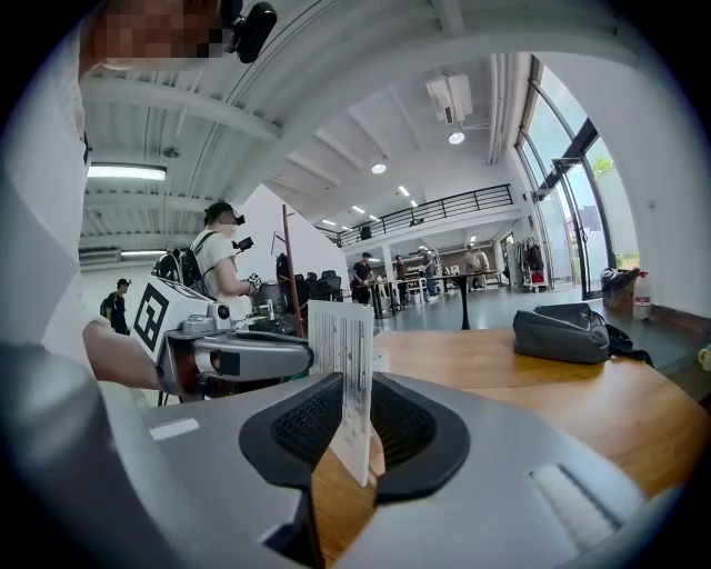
Q: Find a card and give the pixel. If something is missing from the image, reply "missing".
A: [341, 338]
